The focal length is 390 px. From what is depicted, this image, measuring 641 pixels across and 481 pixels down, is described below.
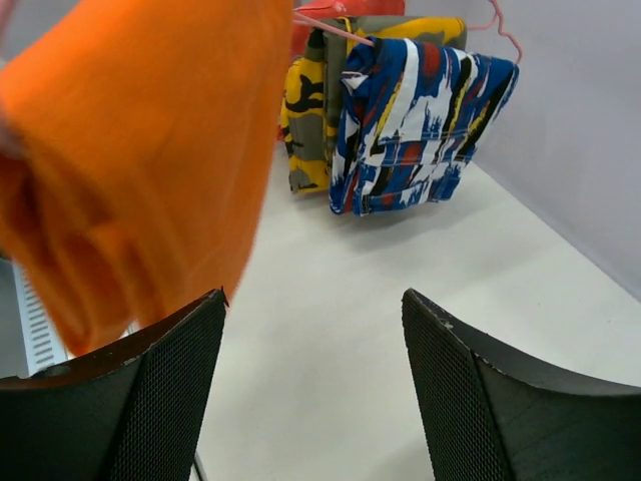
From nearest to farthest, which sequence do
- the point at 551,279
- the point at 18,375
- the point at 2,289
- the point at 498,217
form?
the point at 18,375
the point at 2,289
the point at 551,279
the point at 498,217

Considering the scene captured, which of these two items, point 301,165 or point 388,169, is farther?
point 301,165

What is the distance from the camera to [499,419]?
2.74 inches

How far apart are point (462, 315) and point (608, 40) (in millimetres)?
479

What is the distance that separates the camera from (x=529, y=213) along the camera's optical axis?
766 mm

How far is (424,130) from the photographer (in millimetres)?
511

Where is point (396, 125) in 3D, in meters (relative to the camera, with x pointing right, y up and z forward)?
(0.095, 0.147, 0.489)

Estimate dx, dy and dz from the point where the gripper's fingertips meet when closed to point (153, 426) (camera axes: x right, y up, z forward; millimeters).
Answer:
(-33, -19, -65)

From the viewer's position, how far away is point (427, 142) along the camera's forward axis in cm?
52.9

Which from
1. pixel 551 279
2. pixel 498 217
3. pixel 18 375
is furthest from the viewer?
pixel 498 217

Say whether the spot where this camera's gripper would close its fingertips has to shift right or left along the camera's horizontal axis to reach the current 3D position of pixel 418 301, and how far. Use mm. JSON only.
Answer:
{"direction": "right", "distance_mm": 35}

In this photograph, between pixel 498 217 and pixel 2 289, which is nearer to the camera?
pixel 2 289

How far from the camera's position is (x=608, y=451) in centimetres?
4.9

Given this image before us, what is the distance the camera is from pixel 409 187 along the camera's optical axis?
0.574 meters

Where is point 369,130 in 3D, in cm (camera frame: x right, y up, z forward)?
(6.1, 14.2, 49.1)

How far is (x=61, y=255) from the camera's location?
0.491 ft

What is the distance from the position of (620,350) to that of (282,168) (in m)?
0.627

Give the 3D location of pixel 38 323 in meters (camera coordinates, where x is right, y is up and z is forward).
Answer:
(-0.354, -0.099, 0.487)

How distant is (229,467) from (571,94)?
76.5cm

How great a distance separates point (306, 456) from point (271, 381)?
9.4 cm

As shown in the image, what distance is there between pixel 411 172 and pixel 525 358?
0.492m

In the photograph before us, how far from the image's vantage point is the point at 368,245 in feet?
2.142

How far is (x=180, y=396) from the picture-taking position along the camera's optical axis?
0.101 metres

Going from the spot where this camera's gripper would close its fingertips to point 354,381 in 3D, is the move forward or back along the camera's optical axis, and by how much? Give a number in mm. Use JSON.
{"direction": "forward", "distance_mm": 345}

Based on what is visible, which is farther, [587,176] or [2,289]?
[587,176]

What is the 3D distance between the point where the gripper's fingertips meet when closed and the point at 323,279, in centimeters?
44.5

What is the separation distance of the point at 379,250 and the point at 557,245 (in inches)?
13.68
